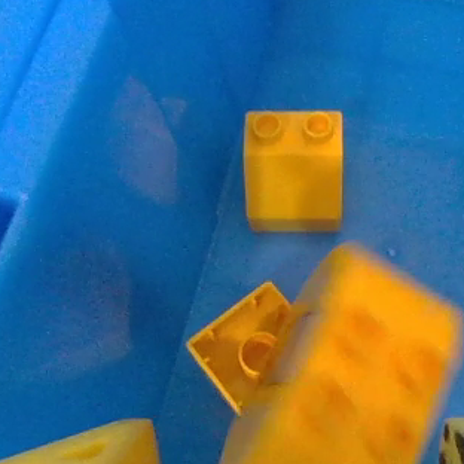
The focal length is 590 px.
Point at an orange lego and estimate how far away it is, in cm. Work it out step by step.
Pixel: (290, 146)
Opposite edges: (293, 112), (293, 231)
Span in pixels = 231 − 112 = 119 px
Real span ≈ 4.0 cm
Distance from the camera = focal length × real span ÷ span in pixels = 590 × 4.0 ÷ 119 = 19.8 cm
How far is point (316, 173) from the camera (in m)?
0.188
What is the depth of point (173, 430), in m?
0.185
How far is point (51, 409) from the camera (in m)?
0.117
